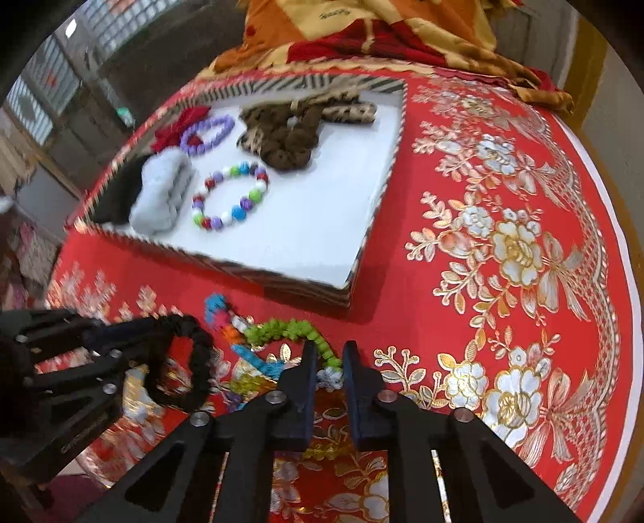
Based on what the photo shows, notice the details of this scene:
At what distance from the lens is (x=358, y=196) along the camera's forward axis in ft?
0.542

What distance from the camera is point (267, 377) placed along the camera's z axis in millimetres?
129

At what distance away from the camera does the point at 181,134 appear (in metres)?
0.226

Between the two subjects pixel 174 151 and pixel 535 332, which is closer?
pixel 535 332

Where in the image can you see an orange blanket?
[362, 28]

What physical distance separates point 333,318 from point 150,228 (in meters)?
0.168

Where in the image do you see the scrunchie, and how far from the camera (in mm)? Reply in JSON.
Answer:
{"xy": [196, 373], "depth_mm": 131}

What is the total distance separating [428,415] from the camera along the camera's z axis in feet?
0.229

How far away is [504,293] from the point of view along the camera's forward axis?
0.128 m

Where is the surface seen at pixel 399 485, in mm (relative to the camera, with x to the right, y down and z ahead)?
(18, 50, 44)

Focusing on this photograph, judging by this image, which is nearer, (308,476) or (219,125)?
(308,476)

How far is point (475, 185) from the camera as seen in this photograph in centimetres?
16.1

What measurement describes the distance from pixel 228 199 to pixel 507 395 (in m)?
0.242

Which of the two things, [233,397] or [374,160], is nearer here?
[233,397]

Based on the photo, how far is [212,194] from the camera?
190 millimetres

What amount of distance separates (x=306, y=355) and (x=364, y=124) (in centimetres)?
20.8

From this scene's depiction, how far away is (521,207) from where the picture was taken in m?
0.148

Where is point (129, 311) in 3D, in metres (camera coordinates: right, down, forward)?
(-0.168, 0.023, 0.164)

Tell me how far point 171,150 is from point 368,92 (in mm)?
204
